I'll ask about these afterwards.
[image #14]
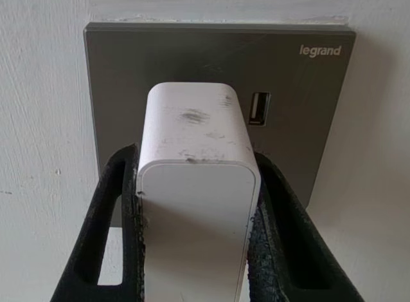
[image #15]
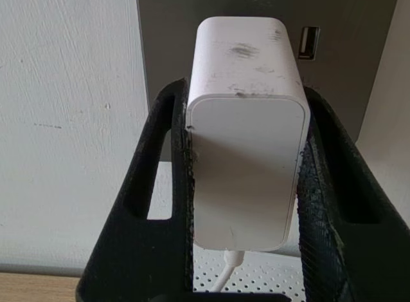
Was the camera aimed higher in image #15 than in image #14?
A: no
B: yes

A

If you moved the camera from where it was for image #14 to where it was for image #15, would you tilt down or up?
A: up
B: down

B

